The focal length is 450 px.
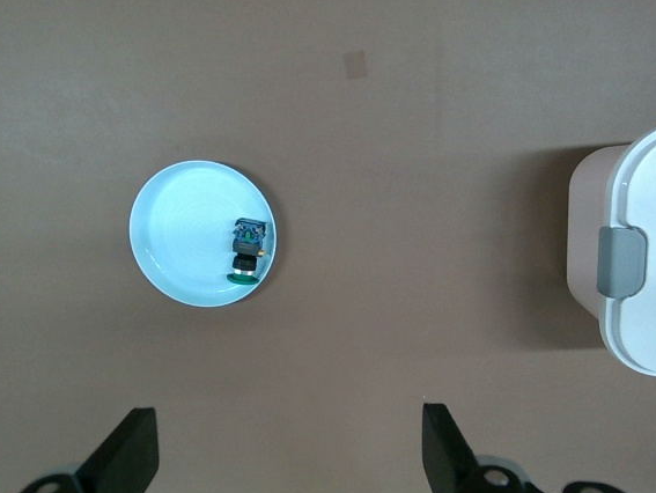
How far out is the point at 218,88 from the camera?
530 millimetres

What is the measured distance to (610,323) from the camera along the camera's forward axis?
1.381 ft

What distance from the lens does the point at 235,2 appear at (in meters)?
0.509

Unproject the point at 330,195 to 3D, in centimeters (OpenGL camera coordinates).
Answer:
(0.3, 6.3, -55.1)

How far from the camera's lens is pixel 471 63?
0.512 metres

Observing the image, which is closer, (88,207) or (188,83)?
(188,83)

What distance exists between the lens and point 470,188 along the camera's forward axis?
0.541 metres

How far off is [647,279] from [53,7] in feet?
2.281

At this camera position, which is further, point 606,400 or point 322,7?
point 606,400

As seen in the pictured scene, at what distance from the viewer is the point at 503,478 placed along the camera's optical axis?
0.104 meters

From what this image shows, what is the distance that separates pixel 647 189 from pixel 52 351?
0.720m

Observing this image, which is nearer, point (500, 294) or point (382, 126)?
point (382, 126)

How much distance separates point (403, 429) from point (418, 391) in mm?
60

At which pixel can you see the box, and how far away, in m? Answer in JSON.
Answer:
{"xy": [651, 267], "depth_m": 0.400}

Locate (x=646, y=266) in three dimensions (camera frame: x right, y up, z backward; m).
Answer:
(0.283, -0.018, -0.400)

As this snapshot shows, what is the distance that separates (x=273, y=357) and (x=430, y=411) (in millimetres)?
475

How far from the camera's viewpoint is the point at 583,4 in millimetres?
495

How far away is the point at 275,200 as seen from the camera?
1.821ft
